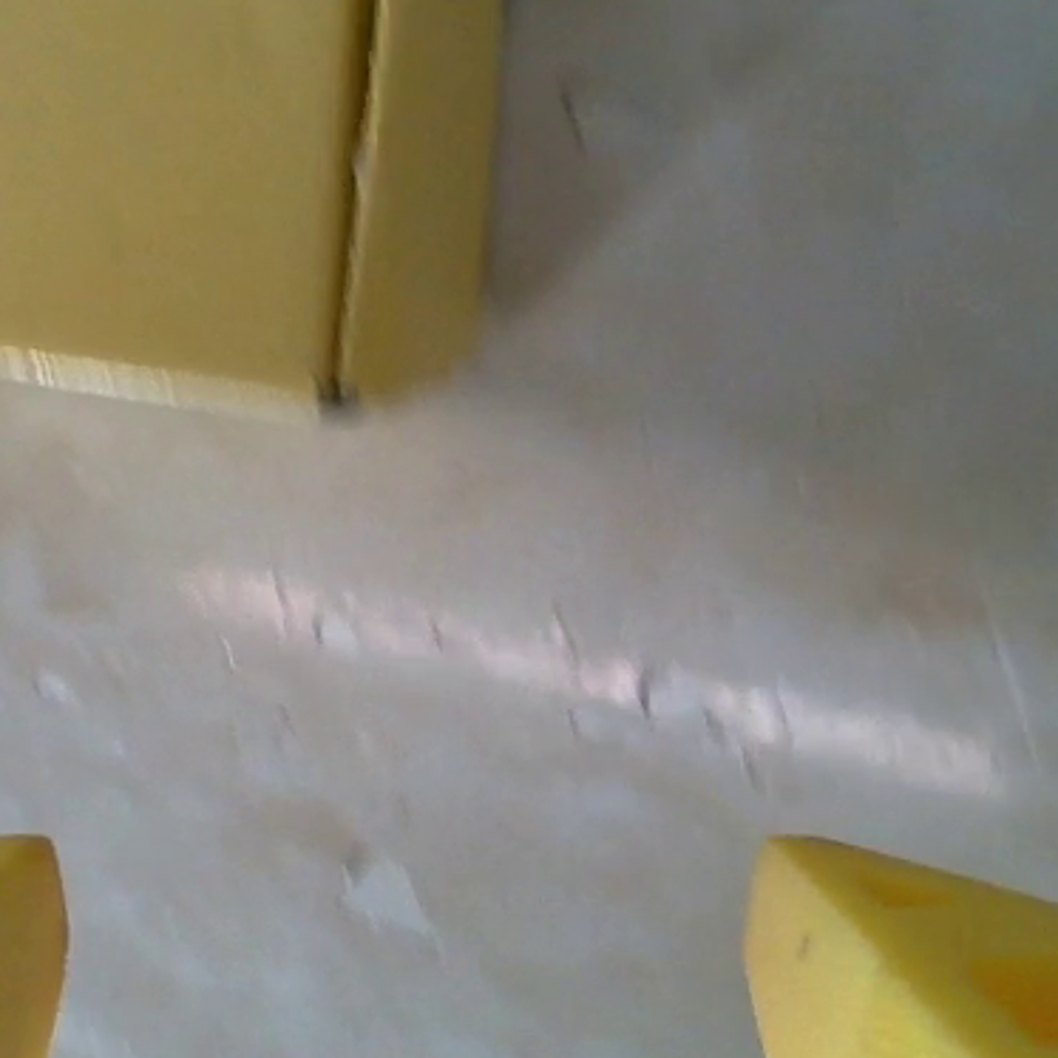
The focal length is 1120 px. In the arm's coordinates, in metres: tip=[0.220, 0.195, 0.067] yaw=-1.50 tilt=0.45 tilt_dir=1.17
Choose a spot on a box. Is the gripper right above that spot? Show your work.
Box: at (43, 78)
Where the gripper would land: (582, 637)
Gap right in the picture: about -0.050 m
Gap up in the picture: about 0.069 m
Picture right, in the arm's axes = (cos(yaw), sin(yaw)) = (cos(-1.50), sin(-1.50)) = (0.071, -0.997)
Picture up, in the arm's axes = (-sin(yaw), cos(yaw)) = (0.997, 0.071)
Move = gap right * picture right + gap up * picture up = -0.050 * (0.071, -0.997) + 0.069 * (0.997, 0.071) = (0.065, 0.055) m
Target = tip + move = (0.220, 0.195) + (0.065, 0.055) = (0.285, 0.250) m
Distance to move = sqrt(0.065^2 + 0.055^2) = 0.085 m
Lined up (within 0.02 m)? 0.085 >= 0.02, so no
